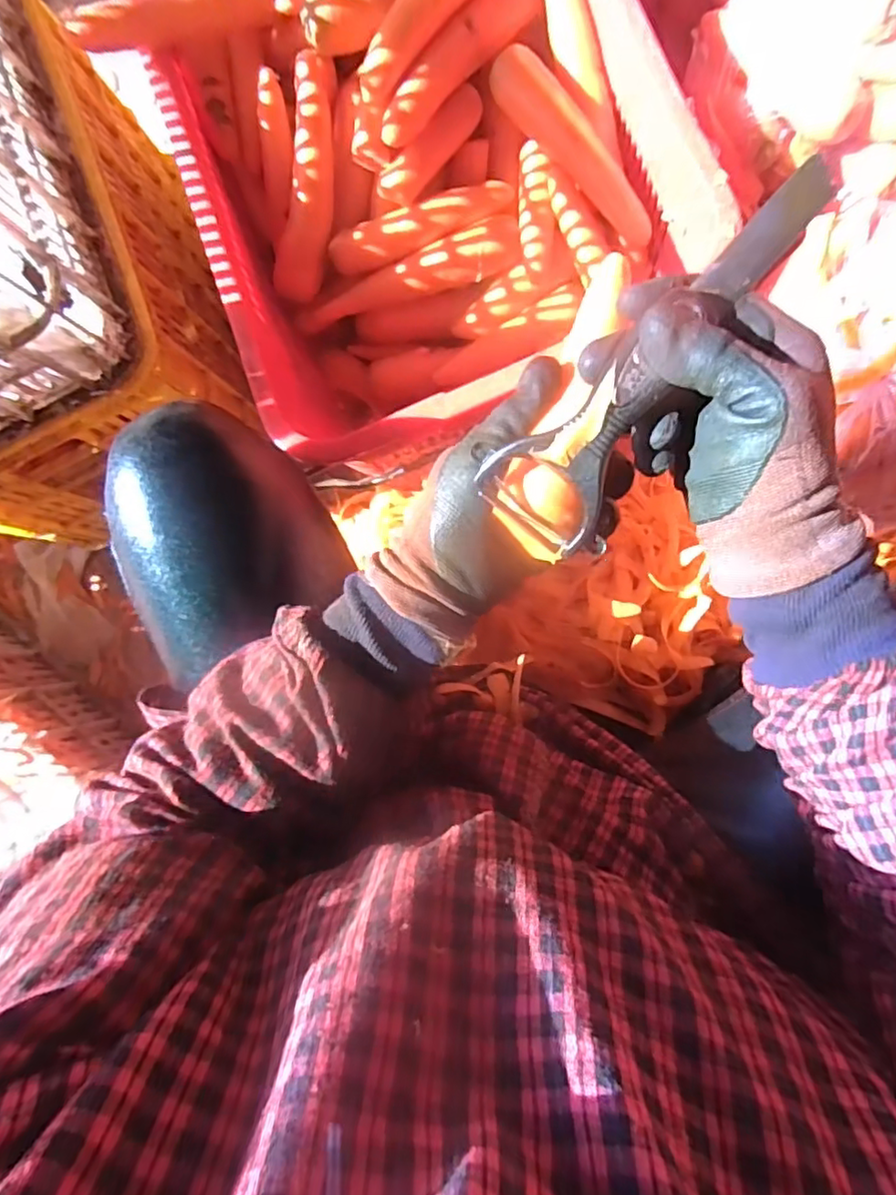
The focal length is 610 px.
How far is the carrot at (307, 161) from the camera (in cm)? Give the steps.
Edges: (322, 56), (298, 303)
True size ≈ 25.5 cm
Size in pixels = sqrt((322 - 298)^2 + (303 - 56)^2) = 248 px
Depth = focal length * true size / size in pixels = 610 * 25.5 / 248 = 62.7 cm
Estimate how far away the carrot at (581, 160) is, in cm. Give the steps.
Edges: (496, 58), (651, 232)
True size ≈ 22.0 cm
Size in pixels = sqrt((651 - 496)^2 + (232 - 58)^2) = 233 px
Depth = focal length * true size / size in pixels = 610 * 22.0 / 233 = 57.6 cm
